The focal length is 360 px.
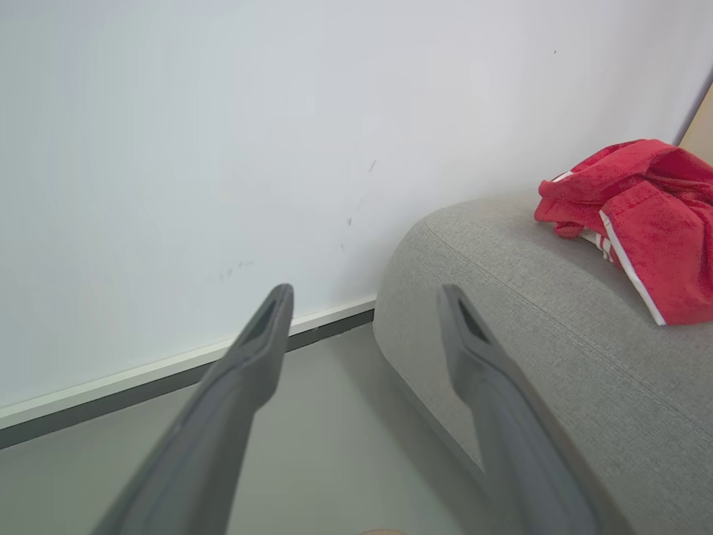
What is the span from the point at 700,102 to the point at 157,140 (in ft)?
5.225

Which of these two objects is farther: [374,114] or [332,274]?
[332,274]

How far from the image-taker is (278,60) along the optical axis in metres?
0.421

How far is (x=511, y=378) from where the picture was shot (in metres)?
0.079

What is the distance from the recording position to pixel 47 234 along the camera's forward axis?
0.383m

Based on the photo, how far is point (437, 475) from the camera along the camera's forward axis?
1.701 feet

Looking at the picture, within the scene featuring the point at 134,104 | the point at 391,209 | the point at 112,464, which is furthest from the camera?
the point at 391,209

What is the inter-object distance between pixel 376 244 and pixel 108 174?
41.5 centimetres

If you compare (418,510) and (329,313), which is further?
(329,313)

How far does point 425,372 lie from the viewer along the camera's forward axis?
47.7cm

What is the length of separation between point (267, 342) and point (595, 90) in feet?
3.173

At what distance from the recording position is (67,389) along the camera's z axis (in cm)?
47.9

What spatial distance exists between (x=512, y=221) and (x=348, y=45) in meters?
0.304

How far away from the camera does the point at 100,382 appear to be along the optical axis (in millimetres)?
496

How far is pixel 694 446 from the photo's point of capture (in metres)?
0.260

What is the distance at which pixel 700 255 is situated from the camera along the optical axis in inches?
12.44

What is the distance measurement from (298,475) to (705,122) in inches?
58.18

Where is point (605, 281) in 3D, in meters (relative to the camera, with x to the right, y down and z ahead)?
(0.264, 0.014, 0.369)

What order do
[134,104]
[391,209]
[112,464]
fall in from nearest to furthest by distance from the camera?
[134,104]
[112,464]
[391,209]

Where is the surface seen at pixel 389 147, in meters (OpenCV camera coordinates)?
(0.052, -0.187, 0.567)

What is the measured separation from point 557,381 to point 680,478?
0.115 meters

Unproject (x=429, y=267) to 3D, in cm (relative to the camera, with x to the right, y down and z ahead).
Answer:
(9.4, -0.1, 45.8)

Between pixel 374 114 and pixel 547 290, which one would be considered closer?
pixel 547 290
